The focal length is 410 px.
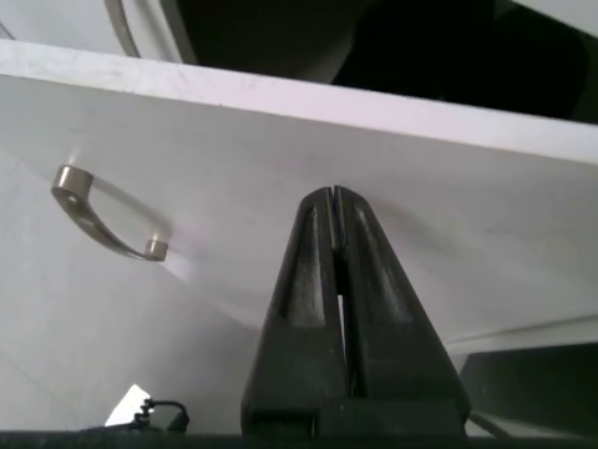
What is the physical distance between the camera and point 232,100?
0.397ft

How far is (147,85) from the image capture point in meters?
0.125

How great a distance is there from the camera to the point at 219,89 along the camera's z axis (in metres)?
0.123

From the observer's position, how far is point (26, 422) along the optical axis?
838 millimetres

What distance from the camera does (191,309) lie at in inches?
32.76

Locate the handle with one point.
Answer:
[94,227]

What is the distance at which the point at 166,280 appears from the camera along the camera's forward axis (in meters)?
0.848

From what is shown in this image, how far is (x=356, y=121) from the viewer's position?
4.59 inches

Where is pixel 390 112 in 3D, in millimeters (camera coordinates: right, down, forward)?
(26, -32, 116)

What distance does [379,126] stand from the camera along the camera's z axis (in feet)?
0.378
